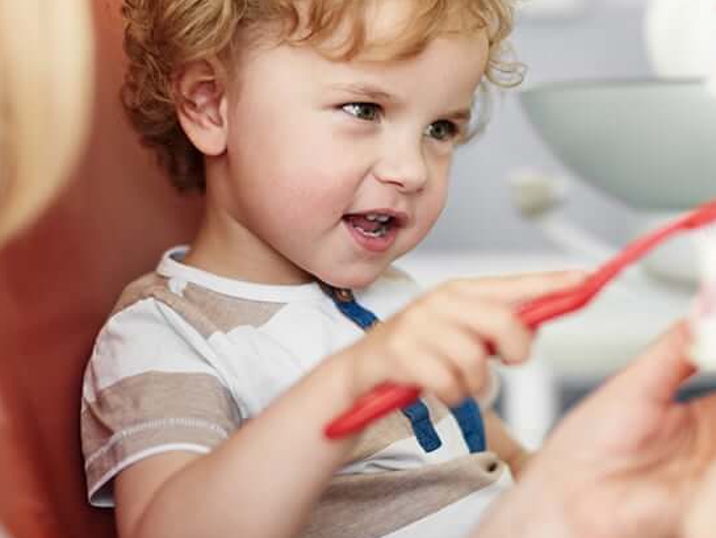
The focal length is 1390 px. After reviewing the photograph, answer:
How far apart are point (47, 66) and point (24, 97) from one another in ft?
0.05

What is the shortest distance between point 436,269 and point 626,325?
0.29 meters

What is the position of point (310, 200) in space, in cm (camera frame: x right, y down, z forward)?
(-3, -4, 88)

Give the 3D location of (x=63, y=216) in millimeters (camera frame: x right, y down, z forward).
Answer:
(-171, -30, 814)

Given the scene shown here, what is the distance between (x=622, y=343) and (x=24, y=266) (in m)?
1.02

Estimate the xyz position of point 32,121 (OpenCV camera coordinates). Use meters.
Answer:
(-0.12, -0.05, 0.52)

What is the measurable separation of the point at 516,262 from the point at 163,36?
3.46 feet

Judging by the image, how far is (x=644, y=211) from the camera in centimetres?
145

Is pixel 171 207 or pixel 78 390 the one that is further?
pixel 171 207

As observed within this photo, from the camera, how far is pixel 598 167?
54.7 inches

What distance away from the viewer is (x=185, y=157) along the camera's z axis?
981 mm

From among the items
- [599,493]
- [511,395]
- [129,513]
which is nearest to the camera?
[599,493]

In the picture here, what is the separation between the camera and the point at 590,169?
1.40 meters

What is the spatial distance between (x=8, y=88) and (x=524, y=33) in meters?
1.76

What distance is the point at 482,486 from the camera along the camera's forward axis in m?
0.90

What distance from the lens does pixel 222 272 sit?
0.91 meters

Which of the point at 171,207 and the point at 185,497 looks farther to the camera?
the point at 171,207

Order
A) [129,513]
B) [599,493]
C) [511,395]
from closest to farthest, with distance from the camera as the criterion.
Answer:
[599,493], [129,513], [511,395]

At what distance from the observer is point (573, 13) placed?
2.19 metres

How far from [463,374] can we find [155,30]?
0.43m

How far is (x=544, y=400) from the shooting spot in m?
1.67

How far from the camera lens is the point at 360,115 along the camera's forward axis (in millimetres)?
892

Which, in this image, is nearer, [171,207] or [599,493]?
[599,493]
